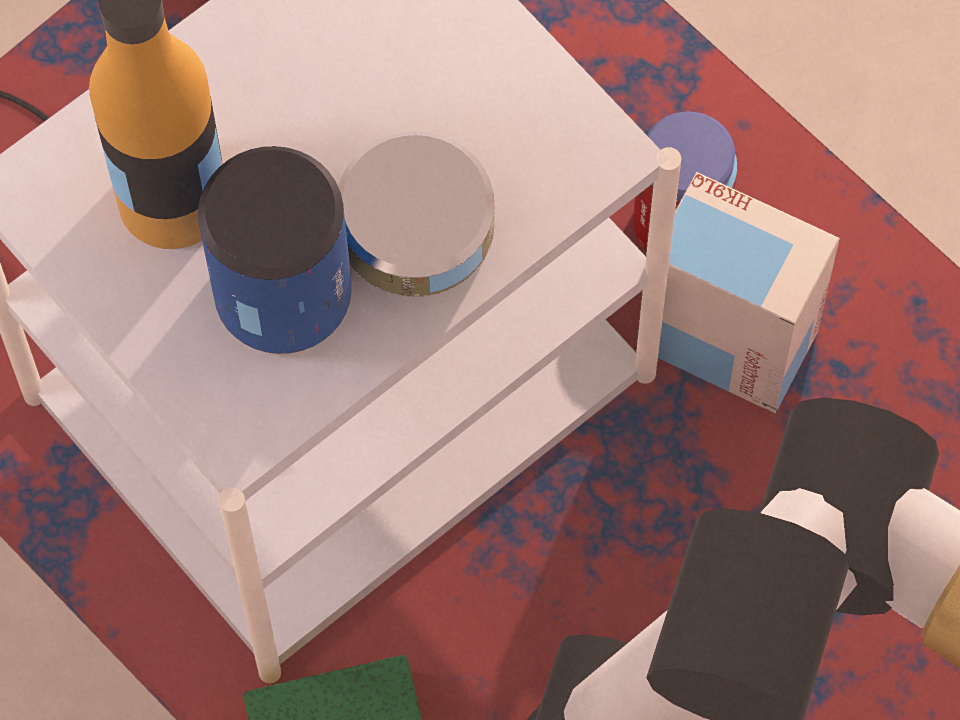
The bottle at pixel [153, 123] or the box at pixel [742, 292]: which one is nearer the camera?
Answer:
The bottle
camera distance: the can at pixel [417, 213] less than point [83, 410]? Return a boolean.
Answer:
True
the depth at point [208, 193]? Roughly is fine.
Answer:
172 cm
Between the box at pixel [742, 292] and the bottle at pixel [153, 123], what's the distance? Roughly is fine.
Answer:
45 cm
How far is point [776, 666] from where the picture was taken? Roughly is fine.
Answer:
164 cm
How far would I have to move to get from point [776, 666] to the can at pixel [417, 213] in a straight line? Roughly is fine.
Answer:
33 cm
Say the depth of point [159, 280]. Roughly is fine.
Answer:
183 cm
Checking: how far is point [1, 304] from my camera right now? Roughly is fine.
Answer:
199 cm
